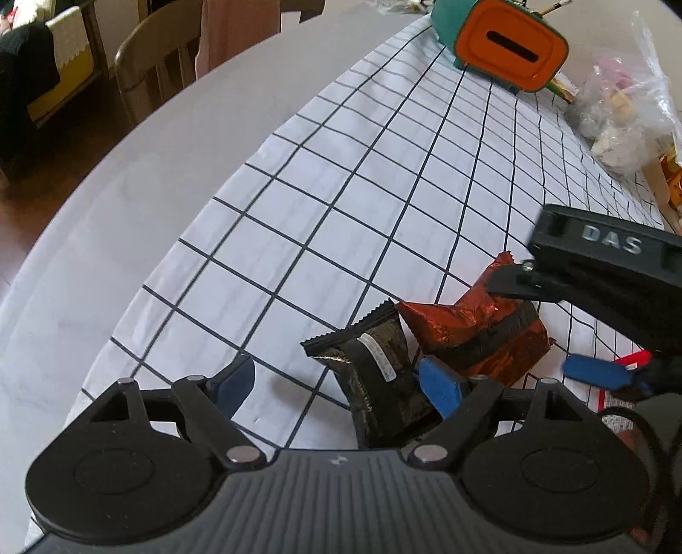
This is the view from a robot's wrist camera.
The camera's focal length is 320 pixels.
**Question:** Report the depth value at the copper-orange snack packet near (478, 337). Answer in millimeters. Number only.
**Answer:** 158

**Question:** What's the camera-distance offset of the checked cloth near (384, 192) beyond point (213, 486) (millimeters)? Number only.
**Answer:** 186

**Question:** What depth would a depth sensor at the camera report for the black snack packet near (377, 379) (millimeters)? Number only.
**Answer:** 146

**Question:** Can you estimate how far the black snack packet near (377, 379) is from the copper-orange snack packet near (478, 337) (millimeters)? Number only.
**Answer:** 60

